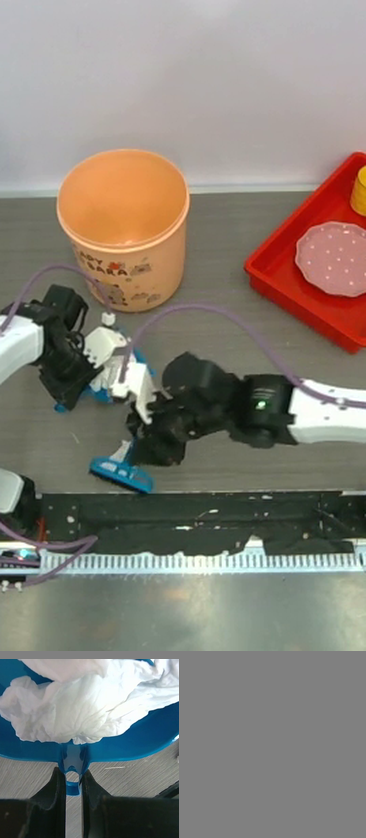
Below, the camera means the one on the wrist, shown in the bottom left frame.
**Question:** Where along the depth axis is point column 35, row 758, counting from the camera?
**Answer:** 10.1 centimeters

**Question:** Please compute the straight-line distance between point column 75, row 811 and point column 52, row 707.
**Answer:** 19.8 centimeters

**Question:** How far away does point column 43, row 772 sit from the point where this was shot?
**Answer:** 17.4 centimeters

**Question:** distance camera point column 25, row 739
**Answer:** 8.7 centimeters

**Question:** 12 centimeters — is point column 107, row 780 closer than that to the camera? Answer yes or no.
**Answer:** no

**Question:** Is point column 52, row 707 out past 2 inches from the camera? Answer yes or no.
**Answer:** yes

